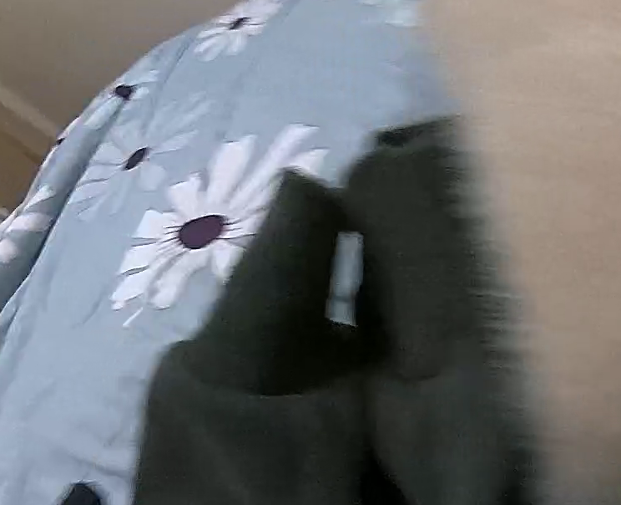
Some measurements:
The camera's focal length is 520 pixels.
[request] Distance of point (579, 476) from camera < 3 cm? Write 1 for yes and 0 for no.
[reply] 0
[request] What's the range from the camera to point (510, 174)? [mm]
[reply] approximately 82 mm
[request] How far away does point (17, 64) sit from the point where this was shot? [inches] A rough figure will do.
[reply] approximately 89 in
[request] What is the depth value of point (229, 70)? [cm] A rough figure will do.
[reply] approximately 57 cm
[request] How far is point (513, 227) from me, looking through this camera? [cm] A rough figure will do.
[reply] approximately 8 cm
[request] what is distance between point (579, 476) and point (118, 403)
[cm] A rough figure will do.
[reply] approximately 24 cm
